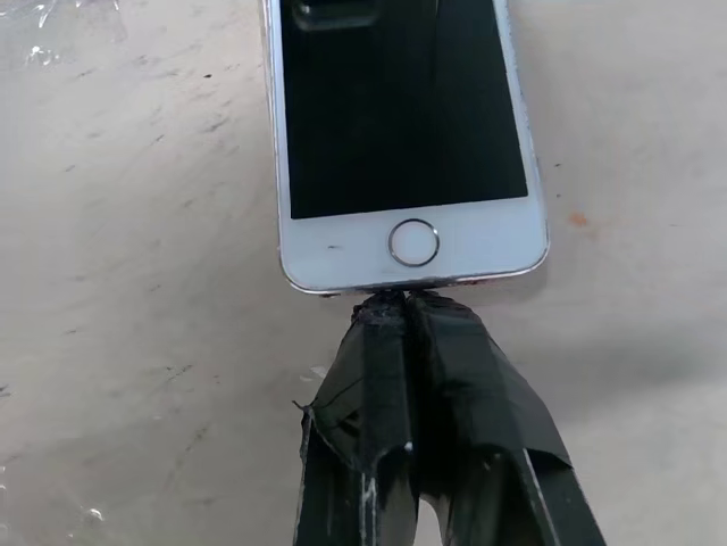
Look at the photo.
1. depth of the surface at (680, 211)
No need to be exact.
4 in
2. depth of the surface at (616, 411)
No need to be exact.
4 in
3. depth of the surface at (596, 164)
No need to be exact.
4 in
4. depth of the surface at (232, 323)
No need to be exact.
4 in
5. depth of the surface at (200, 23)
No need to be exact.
5 in
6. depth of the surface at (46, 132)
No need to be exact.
5 in
